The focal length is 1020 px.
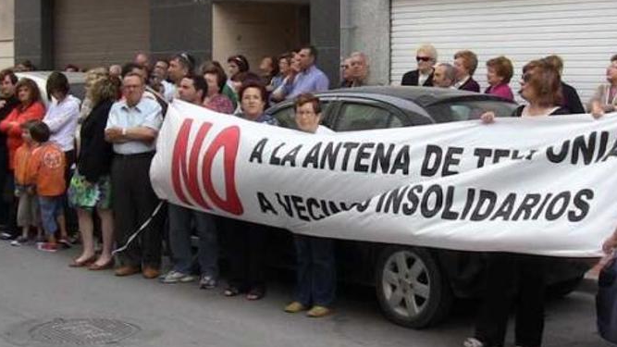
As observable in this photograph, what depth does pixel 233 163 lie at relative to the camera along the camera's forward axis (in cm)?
777

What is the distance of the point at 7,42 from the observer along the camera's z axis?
22.7m

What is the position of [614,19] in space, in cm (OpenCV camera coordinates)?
(343, -172, 1150)

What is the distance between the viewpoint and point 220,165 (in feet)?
25.9

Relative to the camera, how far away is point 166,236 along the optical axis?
30.0 feet

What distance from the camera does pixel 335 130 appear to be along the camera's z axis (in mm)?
7603

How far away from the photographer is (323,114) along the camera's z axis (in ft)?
25.4

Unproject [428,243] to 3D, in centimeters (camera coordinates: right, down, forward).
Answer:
(76, 45, 649)

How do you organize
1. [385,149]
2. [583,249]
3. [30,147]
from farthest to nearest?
[30,147], [385,149], [583,249]

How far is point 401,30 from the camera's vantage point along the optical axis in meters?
14.0

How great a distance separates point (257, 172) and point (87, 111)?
8.87ft

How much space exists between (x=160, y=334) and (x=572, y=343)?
8.99 feet

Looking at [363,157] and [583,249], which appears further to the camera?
[363,157]

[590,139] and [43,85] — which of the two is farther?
[43,85]

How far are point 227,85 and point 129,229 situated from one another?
7.22 ft

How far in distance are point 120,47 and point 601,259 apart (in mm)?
15052

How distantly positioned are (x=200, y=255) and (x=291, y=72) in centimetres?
418

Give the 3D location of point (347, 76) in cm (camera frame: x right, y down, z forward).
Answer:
(43, -108, 1143)

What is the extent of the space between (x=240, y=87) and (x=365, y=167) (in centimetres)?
216

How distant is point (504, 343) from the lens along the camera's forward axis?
6632 mm

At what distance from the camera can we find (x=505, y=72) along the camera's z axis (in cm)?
950

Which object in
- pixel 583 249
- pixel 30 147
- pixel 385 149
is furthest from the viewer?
pixel 30 147

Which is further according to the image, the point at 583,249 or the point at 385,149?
the point at 385,149
